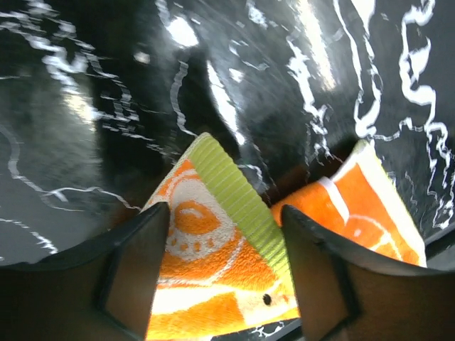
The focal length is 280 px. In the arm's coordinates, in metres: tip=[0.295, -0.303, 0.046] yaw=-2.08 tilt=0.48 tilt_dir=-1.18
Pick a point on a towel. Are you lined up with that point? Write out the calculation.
Towel: at (225, 282)
Spot straight below the gripper: (225, 209)
Gap right in the picture ≈ -0.005 m
Gap up in the picture ≈ -0.037 m
Picture right, in the arm's axes = (cos(yaw), sin(yaw)) = (cos(-2.08), sin(-2.08)) = (-0.487, -0.873)
Picture up, in the arm's axes = (-sin(yaw), cos(yaw)) = (0.873, -0.487)
Move = gap right * picture right + gap up * picture up = -0.005 * (-0.487, -0.873) + (-0.037) * (0.873, -0.487) = (-0.030, 0.022) m
Target = tip + move = (0.295, -0.303) + (-0.030, 0.022) = (0.265, -0.281) m
Length of the move = sqrt((-0.030)^2 + 0.022^2) = 0.037 m
Lined up (within 0.02 m)? 0.037 >= 0.02, so no
